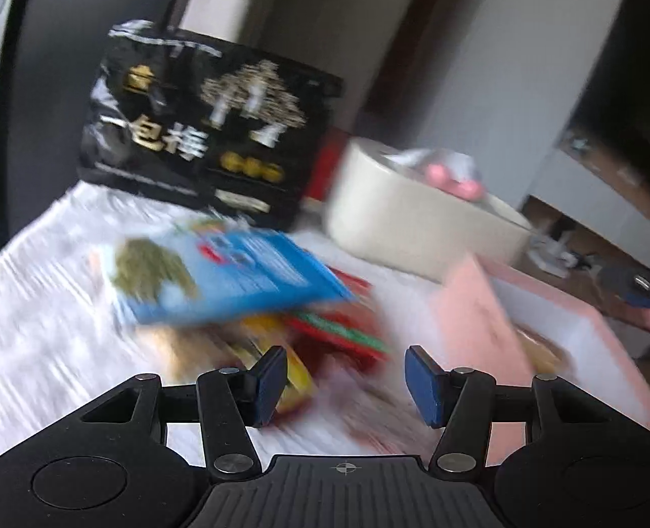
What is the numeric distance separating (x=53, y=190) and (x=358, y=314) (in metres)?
0.684

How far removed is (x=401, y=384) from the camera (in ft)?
0.841

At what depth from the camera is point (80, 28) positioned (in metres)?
0.447

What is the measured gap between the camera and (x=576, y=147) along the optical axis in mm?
1146

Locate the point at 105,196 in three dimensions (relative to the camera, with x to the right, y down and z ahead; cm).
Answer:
(-20.0, -6.0, 30.2)

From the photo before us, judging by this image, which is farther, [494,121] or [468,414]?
[494,121]

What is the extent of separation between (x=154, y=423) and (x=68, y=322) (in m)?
0.165

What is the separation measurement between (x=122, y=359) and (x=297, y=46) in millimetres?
779

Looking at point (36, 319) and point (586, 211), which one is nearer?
point (36, 319)

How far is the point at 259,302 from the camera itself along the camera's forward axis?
7.57 inches

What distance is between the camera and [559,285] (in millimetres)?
1498

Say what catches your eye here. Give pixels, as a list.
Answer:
- table [15, 333]

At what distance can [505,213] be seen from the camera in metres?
0.445

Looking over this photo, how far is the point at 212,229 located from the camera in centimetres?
28.8

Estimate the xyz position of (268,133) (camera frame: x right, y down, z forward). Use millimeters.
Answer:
(-53, -119, 332)

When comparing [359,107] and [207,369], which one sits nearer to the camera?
[207,369]

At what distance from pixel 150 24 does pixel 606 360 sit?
1.840 ft

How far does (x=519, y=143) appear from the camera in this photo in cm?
104.2
